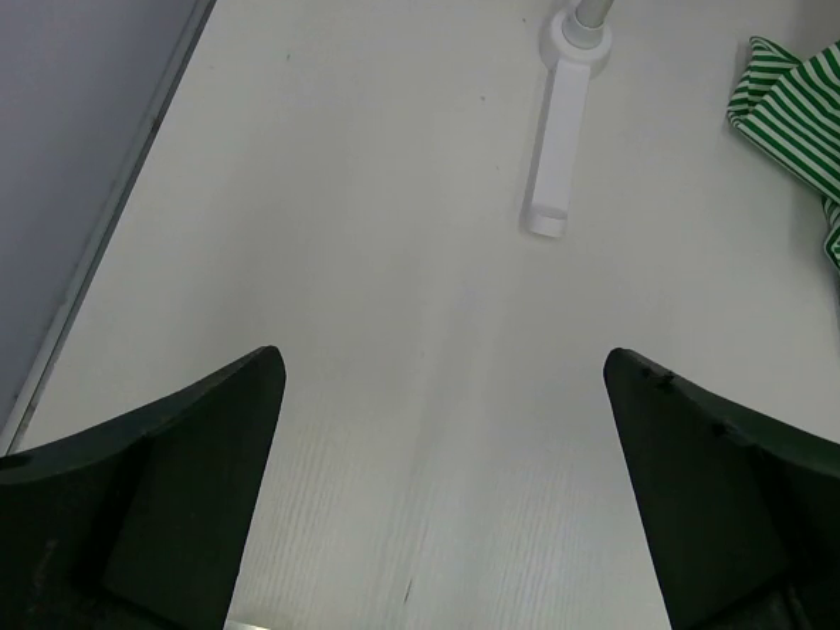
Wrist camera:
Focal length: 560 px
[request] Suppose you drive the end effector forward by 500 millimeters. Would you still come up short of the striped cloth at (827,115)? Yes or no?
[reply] no
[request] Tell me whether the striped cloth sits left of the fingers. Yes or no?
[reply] no
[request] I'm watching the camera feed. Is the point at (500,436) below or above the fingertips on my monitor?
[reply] below
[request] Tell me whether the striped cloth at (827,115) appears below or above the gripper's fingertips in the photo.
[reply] above
